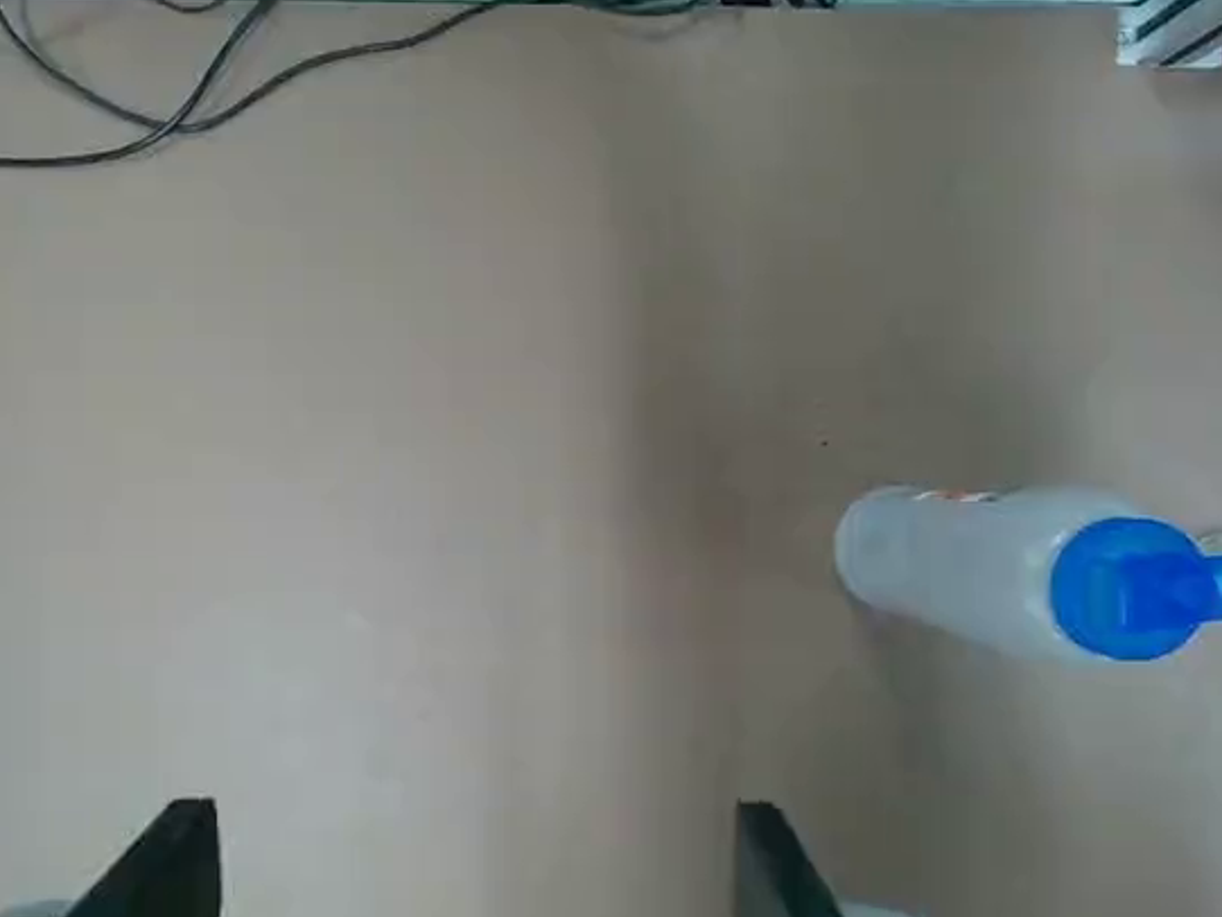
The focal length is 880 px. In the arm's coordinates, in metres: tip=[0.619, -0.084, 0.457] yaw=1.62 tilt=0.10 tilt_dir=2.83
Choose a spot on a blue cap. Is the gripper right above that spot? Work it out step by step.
Blue cap: pixel (1135, 586)
Going straight down, the gripper lands at: (503, 585)
Offset right in the image ≈ 0.275 m
Offset up in the image ≈ 0.020 m
Image right, in the arm's axes = (cos(yaw), sin(yaw)) = (cos(1.62), sin(1.62)) = (-0.049, 0.999)
Image up, in the arm's axes = (-sin(yaw), cos(yaw)) = (-0.999, -0.049)
Move = offset right * image right + offset up * image up = 0.275 * (-0.049, 0.999) + 0.020 * (-0.999, -0.049) = (-0.033, 0.274) m
Goal = tip + move = (0.619, -0.084) + (-0.033, 0.274) = (0.586, 0.190) m
Length of the move = sqrt((-0.033)^2 + 0.274^2) = 0.276 m
Lined up (within 0.02 m)? 0.276 >= 0.02, so no
